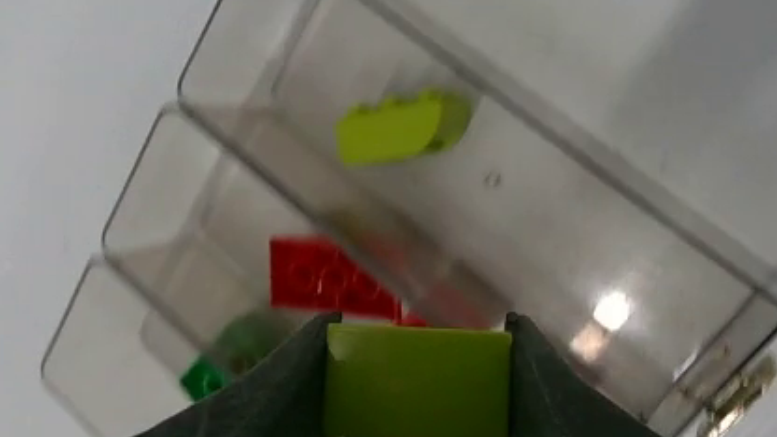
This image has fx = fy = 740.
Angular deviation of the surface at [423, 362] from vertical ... 63 deg
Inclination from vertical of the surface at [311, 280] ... 78 deg
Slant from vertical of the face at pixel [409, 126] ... 88 deg
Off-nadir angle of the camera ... 28 deg
